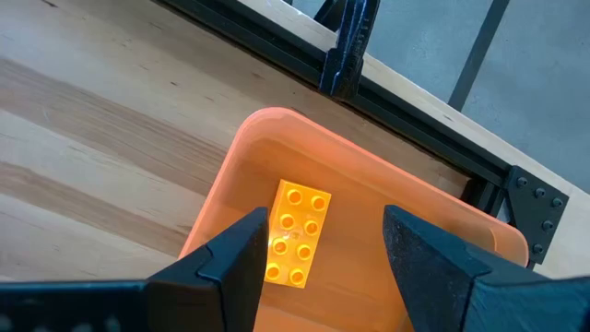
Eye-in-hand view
Q1. Tell me if the surface at (89,160) is beyond 270 millimetres from the camera. (yes/no)
A1. No.

Q2. Estimate the distance from the camera to the yellow brick. I need it in mm.
A2. 189

Q3. Where in the image can you see an orange tray?
A3. (369,185)

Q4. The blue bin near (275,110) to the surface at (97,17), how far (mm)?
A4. Not in the image.

Q5. Range to the surface at (364,64) (mm)?
A5. 215

